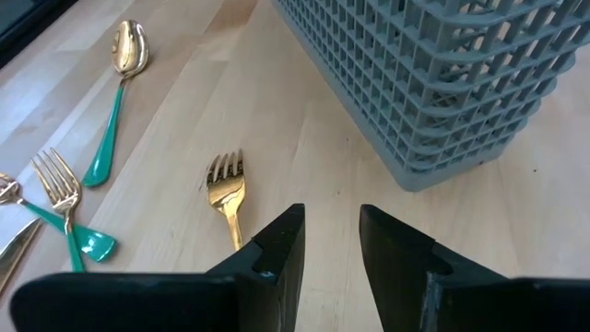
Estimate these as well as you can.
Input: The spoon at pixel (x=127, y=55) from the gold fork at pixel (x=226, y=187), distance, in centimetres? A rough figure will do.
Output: 22
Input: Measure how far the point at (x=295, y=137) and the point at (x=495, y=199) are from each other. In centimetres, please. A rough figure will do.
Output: 15
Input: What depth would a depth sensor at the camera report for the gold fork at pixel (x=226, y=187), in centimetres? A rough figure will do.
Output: 20
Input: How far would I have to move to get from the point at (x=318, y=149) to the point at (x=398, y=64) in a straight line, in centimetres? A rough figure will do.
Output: 10
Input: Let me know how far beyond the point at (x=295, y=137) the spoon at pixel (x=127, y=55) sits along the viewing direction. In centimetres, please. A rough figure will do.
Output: 7
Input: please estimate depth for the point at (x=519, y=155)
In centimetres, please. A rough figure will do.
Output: 21
